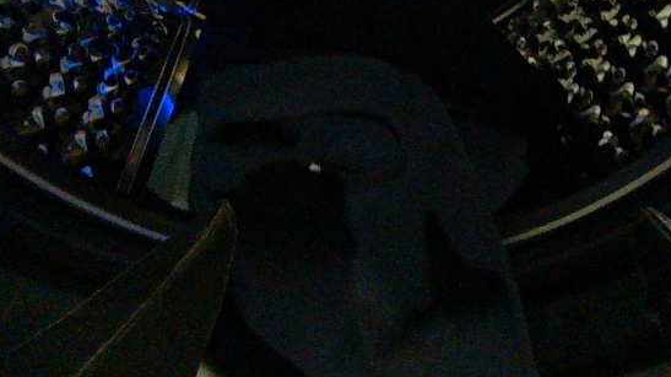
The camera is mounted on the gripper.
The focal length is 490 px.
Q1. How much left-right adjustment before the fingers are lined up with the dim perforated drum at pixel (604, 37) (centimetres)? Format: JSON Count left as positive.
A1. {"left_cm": -18.9}

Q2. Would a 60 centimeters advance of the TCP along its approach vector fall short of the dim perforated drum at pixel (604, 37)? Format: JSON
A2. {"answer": false}

